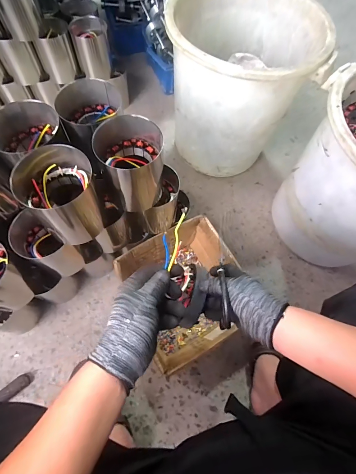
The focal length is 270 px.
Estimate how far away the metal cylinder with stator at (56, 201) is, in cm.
51.8
